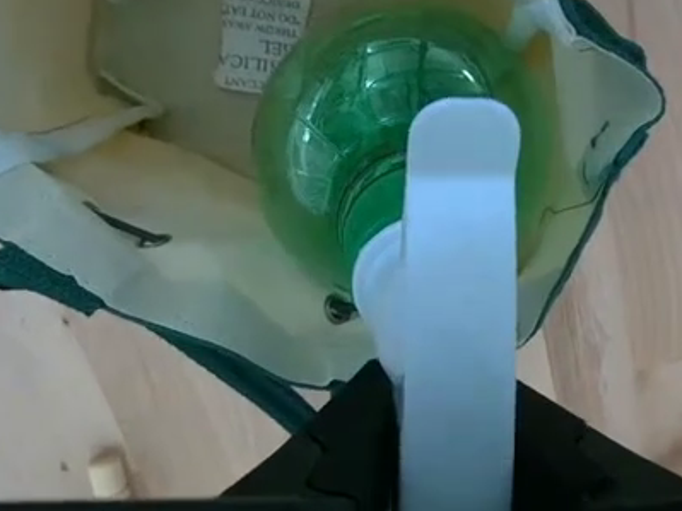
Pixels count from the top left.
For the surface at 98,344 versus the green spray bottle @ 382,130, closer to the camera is the green spray bottle @ 382,130.
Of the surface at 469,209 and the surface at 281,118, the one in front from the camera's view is the surface at 469,209.
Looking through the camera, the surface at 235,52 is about 24.3 centimetres away.
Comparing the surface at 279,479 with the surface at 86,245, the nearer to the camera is the surface at 279,479.
